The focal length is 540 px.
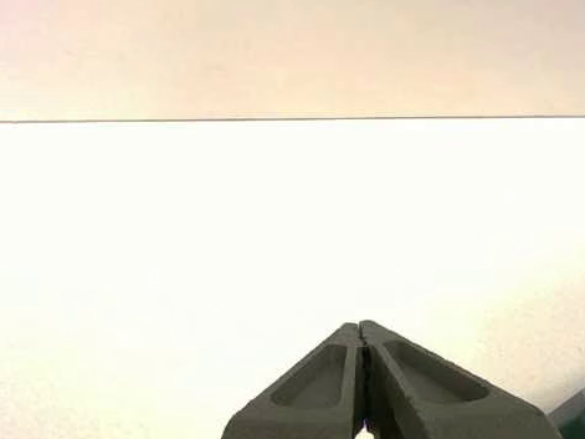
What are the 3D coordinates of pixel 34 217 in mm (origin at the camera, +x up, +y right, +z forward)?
(1, -208, 448)

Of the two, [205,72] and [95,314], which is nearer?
[95,314]

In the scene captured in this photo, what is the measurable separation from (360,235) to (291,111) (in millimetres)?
151

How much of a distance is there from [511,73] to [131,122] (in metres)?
0.360

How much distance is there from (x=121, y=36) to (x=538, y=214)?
383 millimetres

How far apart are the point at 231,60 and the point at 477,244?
0.262 m

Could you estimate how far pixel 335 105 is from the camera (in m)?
0.522

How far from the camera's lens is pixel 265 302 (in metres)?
0.404

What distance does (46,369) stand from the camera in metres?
0.369

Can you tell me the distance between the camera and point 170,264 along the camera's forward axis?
0.423 m

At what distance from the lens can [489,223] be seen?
457mm

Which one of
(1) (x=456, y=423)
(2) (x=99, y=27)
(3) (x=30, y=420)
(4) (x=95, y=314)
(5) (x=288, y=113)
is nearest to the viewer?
(1) (x=456, y=423)

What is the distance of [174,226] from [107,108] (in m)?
0.142

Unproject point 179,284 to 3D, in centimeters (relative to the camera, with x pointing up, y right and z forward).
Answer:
(-5.0, -8.5, 41.2)

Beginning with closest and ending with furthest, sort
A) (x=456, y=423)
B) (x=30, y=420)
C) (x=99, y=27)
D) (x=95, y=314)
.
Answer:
(x=456, y=423)
(x=30, y=420)
(x=95, y=314)
(x=99, y=27)

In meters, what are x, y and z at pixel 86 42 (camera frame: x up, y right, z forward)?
(0.143, -0.166, 0.455)

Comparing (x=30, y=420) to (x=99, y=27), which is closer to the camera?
(x=30, y=420)

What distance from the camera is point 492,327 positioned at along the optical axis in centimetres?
39.5

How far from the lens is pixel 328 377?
3.91 inches

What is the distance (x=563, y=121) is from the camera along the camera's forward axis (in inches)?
21.32

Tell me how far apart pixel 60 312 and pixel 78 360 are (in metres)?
0.042

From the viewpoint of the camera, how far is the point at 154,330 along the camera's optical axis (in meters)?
0.388

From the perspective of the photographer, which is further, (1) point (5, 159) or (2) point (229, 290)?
(1) point (5, 159)
